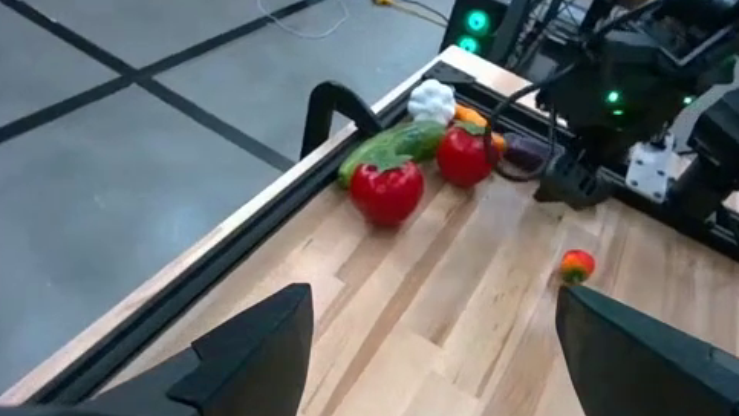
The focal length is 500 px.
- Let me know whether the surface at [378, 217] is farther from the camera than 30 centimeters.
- Yes.
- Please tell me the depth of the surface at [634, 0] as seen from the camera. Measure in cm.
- 137.1 centimeters.
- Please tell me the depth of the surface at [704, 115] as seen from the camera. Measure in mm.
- 525 millimeters.
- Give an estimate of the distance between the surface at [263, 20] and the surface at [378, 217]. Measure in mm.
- 2290 millimeters.
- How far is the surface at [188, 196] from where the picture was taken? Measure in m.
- 1.610 meters.
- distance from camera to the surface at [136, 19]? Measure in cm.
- 228.2 centimeters.
